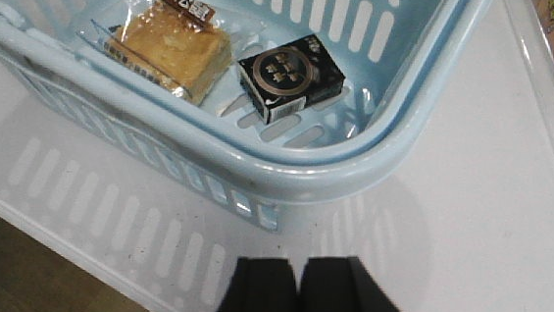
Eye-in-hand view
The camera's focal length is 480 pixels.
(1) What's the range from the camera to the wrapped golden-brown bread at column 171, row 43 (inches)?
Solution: 14.8 inches.
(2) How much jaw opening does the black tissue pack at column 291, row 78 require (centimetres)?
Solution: 7.8 centimetres.
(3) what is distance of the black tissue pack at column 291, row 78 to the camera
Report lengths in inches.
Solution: 15.6 inches.
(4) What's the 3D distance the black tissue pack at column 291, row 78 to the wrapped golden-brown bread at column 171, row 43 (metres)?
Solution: 0.099 metres.
